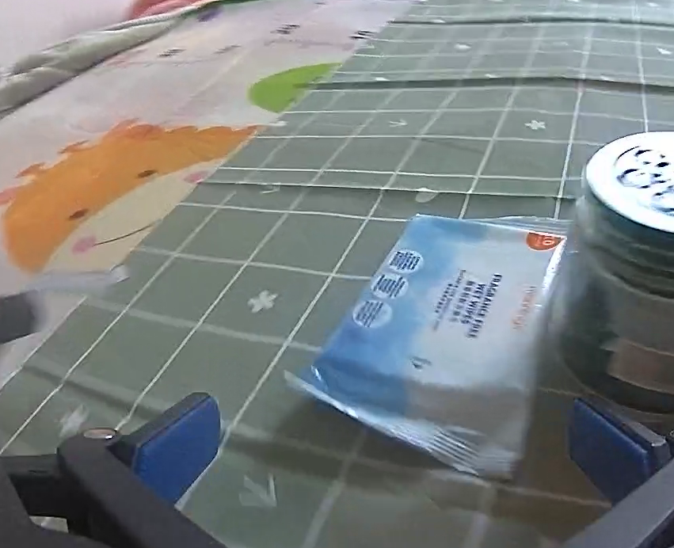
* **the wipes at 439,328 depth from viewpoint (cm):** 22
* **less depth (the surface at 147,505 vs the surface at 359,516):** surface at 147,505
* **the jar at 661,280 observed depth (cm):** 15
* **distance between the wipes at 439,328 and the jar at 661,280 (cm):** 9
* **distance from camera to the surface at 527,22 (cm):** 56
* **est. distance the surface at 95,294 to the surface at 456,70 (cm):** 34
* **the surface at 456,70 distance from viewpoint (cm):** 47
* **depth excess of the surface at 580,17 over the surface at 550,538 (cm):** 40
